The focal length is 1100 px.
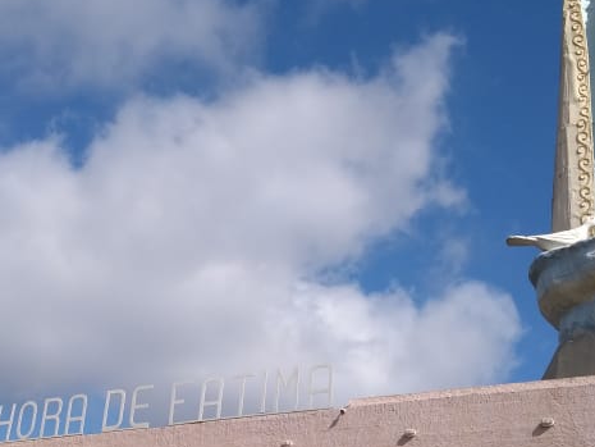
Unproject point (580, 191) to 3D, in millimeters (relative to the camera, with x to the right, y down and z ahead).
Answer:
(4314, -482, 17035)

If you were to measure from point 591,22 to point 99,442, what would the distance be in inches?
415

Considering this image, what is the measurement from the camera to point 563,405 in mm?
12944

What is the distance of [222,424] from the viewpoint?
15382 millimetres

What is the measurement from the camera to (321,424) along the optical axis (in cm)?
1456

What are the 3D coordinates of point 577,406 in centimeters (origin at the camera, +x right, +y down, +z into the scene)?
(324, 213, 1286)

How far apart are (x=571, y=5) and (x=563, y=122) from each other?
7.30 feet

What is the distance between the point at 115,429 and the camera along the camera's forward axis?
1628 centimetres

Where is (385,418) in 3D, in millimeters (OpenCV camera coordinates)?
(1126, 2493, 14104)

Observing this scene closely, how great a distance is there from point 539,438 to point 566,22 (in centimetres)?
841

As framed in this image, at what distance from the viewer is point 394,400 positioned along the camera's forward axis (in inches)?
557

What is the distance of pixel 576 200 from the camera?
55.6ft

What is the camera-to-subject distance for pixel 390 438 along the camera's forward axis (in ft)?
45.8

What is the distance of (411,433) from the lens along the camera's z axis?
13.7 m

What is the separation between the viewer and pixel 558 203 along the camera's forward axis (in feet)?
56.6
